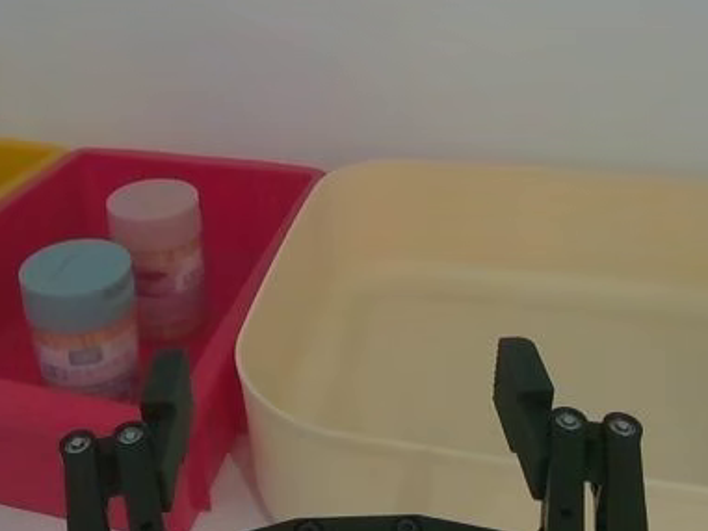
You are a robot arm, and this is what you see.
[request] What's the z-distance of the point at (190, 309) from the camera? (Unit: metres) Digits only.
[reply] 0.402
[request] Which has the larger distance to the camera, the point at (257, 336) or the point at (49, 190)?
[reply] point at (49, 190)
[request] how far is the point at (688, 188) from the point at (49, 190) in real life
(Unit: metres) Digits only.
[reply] 0.384
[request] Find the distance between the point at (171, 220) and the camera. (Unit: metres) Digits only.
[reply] 0.369
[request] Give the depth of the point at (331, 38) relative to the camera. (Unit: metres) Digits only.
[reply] 0.480
